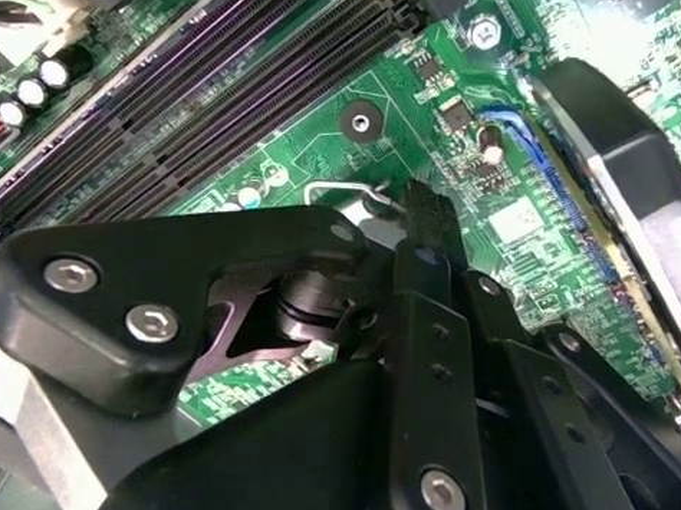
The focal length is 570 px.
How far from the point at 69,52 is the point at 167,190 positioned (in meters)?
0.042

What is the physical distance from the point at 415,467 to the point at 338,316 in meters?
0.053

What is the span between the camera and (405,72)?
14.7cm

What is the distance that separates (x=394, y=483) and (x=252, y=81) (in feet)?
0.373

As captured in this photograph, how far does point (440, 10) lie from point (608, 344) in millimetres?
131

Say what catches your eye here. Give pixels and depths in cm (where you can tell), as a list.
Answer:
- bent wire lever (342, 187)
- green board (390, 86): 15.0 cm
- black add-in card (661, 243): 8.9 cm

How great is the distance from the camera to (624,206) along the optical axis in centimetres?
8.6

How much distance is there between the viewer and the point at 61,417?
2.80 inches

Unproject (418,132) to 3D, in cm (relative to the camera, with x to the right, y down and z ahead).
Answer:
(2.2, -3.4, 15.6)

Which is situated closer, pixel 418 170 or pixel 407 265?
pixel 407 265

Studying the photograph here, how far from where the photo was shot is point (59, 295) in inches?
2.88

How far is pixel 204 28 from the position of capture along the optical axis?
0.454ft

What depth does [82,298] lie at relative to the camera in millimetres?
74

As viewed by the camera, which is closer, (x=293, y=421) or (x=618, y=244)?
(x=293, y=421)

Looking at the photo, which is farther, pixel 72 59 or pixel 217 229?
pixel 72 59

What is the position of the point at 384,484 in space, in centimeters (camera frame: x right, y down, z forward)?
(0.5, 2.6, 6.4)

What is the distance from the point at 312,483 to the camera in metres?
0.066

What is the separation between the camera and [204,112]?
155mm
